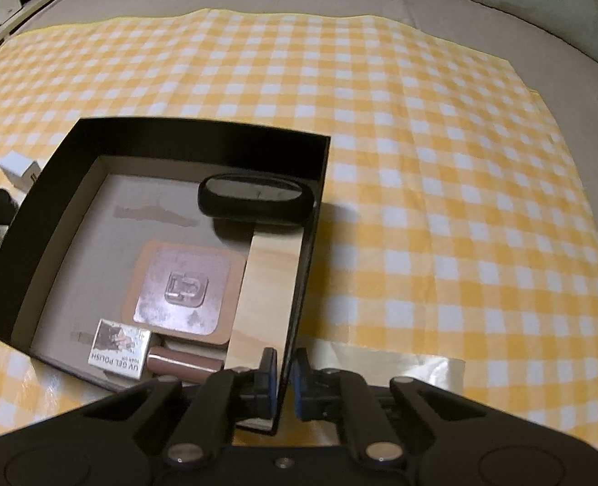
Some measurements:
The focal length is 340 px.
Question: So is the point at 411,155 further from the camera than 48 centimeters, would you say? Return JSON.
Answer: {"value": false}

